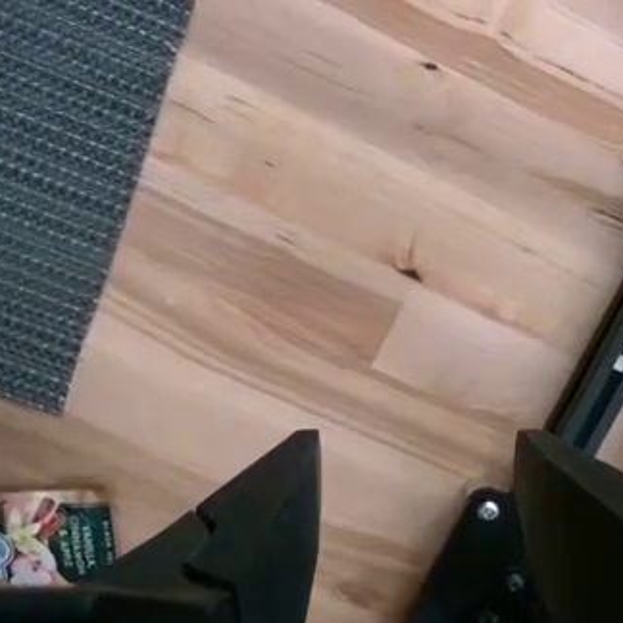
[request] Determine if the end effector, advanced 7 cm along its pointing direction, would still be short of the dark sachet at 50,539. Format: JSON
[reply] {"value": true}
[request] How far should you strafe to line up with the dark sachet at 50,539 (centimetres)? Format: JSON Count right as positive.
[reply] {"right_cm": -16.4}
